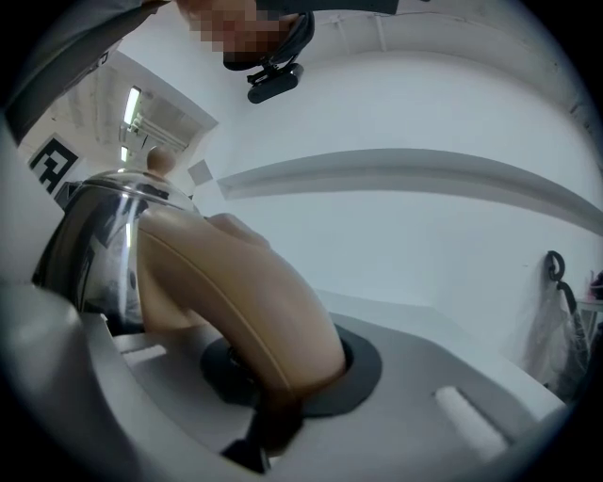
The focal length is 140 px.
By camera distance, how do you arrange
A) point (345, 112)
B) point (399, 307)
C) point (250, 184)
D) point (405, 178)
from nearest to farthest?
point (399, 307)
point (405, 178)
point (345, 112)
point (250, 184)

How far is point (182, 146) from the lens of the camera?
7.282 feet

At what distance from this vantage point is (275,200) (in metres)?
0.986

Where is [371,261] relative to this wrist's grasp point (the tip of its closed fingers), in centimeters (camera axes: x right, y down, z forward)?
(35.9, 6.1, 55.6)

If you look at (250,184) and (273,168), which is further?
(250,184)

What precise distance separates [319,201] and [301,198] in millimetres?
129

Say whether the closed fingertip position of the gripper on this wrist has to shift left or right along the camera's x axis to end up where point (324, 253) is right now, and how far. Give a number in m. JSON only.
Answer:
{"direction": "right", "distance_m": 0.138}

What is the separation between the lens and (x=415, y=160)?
567 mm

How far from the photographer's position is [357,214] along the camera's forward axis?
72.9 cm

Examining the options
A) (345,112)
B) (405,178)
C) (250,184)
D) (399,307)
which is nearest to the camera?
(399,307)

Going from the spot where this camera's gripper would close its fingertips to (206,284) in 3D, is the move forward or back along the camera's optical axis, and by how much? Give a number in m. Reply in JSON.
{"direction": "back", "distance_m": 0.056}

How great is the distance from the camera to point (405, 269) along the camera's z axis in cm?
58.5

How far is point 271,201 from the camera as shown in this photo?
3.282 feet

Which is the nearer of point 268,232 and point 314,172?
point 314,172

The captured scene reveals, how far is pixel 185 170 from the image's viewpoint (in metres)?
1.816

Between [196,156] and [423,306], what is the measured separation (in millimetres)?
2085

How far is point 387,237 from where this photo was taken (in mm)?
645

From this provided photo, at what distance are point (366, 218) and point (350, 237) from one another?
0.134 m

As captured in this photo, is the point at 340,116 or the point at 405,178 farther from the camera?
the point at 340,116

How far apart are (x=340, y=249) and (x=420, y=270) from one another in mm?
415

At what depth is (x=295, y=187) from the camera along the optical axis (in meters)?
0.933

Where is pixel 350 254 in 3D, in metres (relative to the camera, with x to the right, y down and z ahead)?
(0.255, 0.085, 0.715)

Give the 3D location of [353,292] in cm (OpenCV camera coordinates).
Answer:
(26.9, 27.4, 67.5)

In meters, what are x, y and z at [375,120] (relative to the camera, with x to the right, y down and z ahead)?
(0.418, -0.664, 0.608)

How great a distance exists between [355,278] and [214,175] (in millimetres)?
1380

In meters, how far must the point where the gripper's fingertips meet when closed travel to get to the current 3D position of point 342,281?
0.665

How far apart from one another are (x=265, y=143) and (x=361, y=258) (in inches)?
40.47
